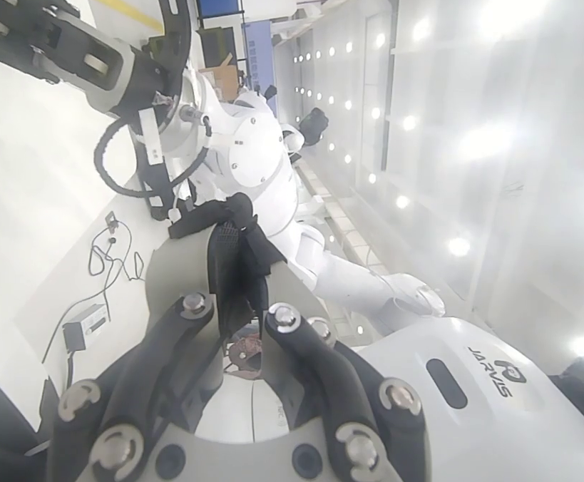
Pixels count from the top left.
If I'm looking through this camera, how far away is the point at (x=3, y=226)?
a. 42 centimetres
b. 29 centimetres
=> b. 29 centimetres
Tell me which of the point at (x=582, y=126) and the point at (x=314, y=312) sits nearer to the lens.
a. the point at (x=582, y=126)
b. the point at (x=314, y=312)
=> b. the point at (x=314, y=312)
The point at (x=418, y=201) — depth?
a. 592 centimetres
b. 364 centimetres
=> a. 592 centimetres
